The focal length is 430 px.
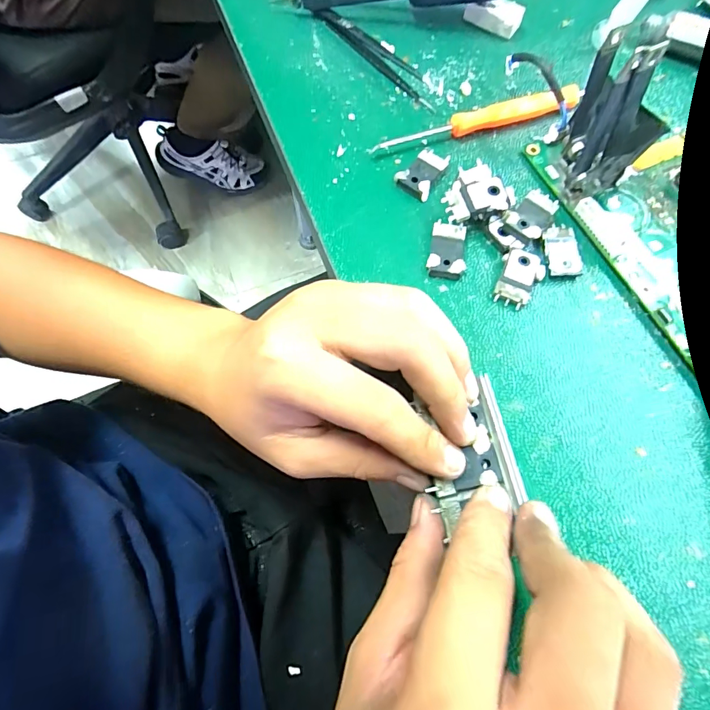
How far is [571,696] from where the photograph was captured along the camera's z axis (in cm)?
9.8

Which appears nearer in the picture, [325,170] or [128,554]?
[325,170]

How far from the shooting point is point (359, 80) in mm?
260

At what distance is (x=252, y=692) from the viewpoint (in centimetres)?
30.4

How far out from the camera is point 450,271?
8.30 inches

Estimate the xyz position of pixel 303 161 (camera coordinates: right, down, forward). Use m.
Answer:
(-0.028, -0.106, 0.237)

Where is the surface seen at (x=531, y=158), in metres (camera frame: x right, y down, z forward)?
(0.098, -0.109, 0.240)

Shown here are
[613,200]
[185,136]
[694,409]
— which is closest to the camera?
[694,409]

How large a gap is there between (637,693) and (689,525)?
0.328 feet

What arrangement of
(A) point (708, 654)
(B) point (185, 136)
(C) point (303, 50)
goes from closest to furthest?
(A) point (708, 654) < (C) point (303, 50) < (B) point (185, 136)

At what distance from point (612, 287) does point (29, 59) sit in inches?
36.72

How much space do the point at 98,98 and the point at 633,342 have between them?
2.965 feet

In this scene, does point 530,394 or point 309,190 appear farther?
point 309,190

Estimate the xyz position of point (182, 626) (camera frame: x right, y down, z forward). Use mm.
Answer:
(-110, 172, 274)

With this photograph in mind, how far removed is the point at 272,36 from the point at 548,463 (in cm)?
29.5

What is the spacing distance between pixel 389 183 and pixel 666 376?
6.52 inches

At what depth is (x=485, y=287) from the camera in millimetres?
213

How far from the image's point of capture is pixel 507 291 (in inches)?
8.21

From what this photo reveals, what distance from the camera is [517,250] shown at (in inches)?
8.41

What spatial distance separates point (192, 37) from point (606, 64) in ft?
2.792

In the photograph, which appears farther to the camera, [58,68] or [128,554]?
[58,68]

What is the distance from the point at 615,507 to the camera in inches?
7.06

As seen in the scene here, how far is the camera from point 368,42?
268mm
